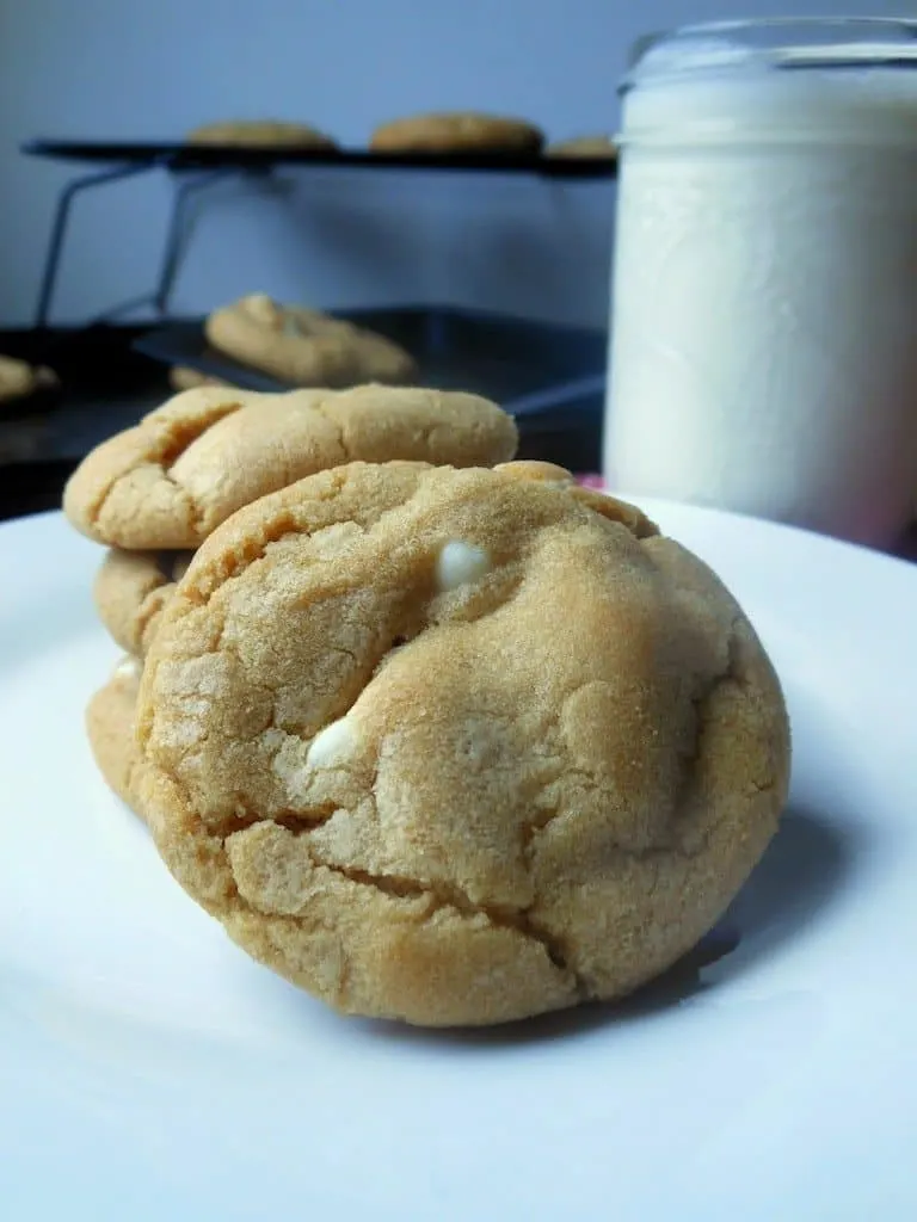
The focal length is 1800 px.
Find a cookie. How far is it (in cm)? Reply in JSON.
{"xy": [460, 742], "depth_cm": 25.0}
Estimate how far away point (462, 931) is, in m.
0.25
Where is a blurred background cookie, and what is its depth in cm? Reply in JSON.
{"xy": [262, 455], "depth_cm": 28.6}
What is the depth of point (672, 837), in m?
0.25
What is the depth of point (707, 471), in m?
0.39
